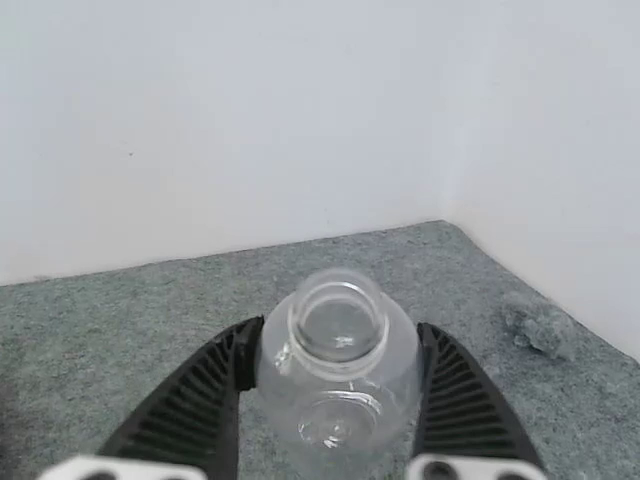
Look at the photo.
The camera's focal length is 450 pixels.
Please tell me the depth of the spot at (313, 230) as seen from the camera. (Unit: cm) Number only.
66.5
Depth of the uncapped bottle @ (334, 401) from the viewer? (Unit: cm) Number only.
11.4
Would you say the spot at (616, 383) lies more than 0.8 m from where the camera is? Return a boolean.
False
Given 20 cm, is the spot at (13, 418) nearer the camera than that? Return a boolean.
False
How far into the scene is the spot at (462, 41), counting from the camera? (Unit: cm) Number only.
60.7
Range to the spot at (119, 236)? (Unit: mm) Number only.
537
